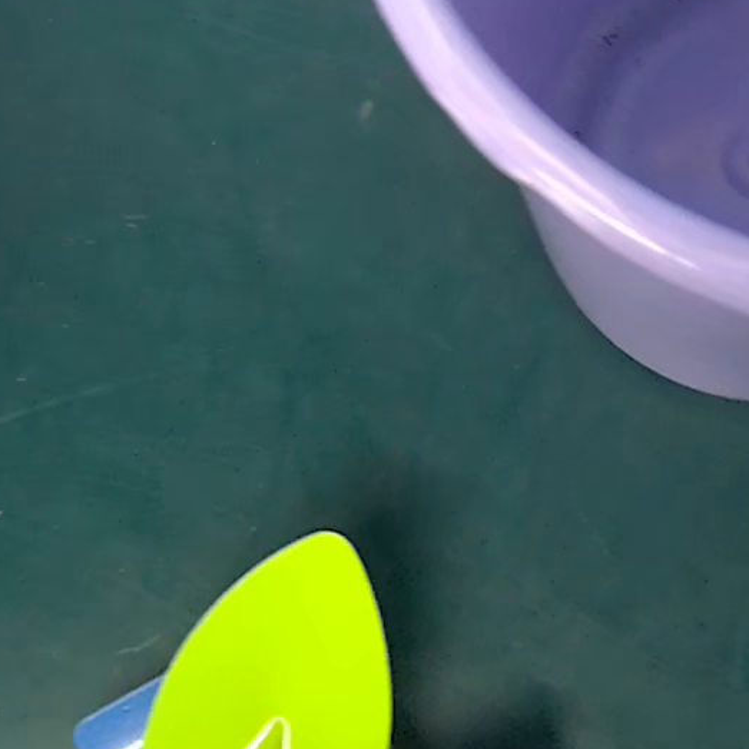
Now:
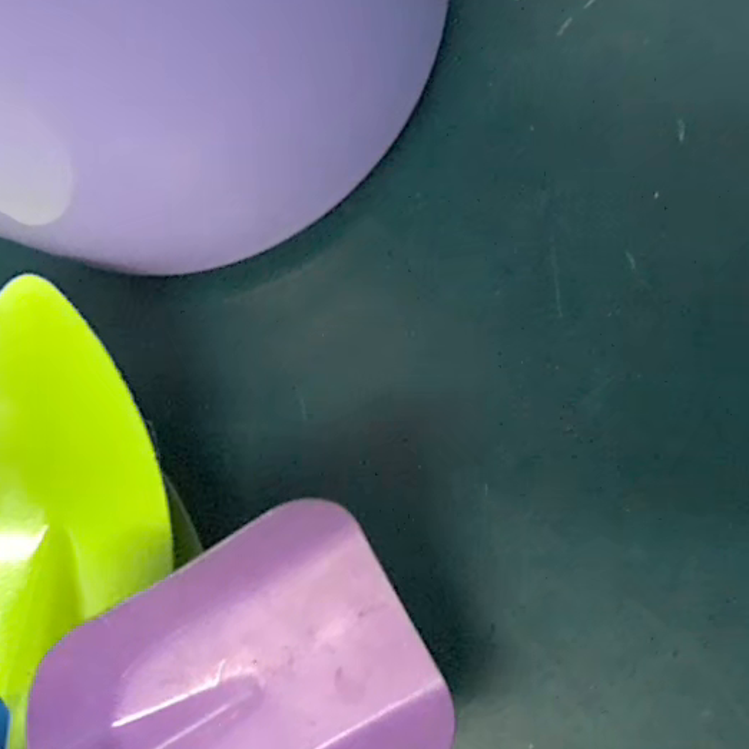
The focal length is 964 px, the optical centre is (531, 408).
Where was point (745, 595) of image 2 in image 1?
out of view
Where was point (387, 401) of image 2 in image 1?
[573, 700]
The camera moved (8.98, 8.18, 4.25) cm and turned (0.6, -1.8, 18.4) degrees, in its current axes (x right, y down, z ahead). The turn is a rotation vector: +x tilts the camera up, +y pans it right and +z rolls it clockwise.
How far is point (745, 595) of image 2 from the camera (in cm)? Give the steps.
Same point in image 1: out of view, so can't triangulate
Depth ≈ 24.2 cm
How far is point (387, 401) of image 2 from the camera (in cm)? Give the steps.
Same point in image 1: (573, 700)
Lens distortion: small, but non-square pixels can throw off triangulation
Depth ≈ 26.4 cm
